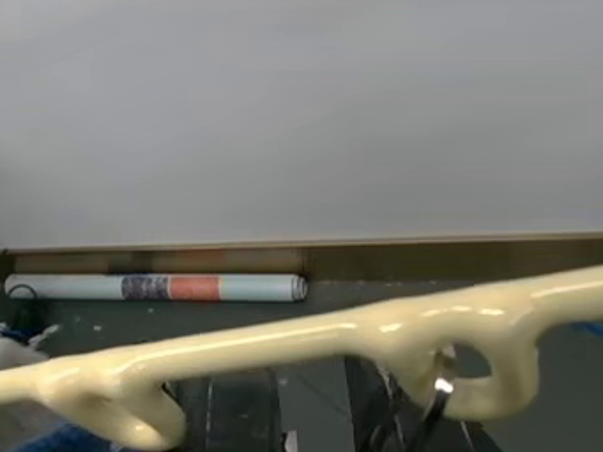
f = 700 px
dist point (x=411, y=357) to point (x=425, y=315) (centimetres):
0.4
d(point (x=570, y=318), point (x=504, y=368)) (centimetres):
0.8
spatial distance point (x=451, y=382) to point (x=423, y=320) (centimetres):
0.8
